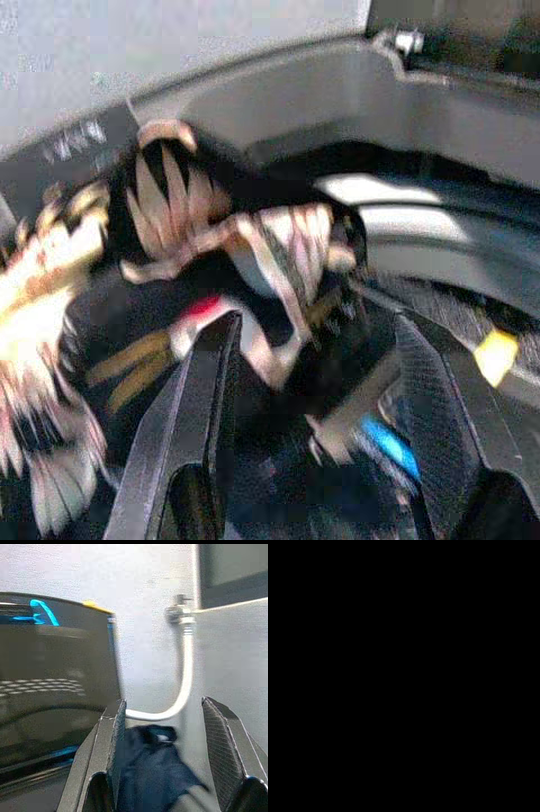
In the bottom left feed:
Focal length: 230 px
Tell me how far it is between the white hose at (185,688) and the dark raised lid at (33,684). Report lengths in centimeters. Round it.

~37cm.

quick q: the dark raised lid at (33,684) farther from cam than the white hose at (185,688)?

No.

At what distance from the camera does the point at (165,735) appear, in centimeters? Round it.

~41cm.

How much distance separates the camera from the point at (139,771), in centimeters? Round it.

~37cm.

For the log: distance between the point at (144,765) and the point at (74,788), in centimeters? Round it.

~32cm.

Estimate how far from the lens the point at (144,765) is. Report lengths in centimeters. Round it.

~37cm.

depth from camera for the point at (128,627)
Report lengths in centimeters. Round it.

~64cm.

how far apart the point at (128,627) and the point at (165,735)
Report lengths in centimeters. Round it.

~35cm.

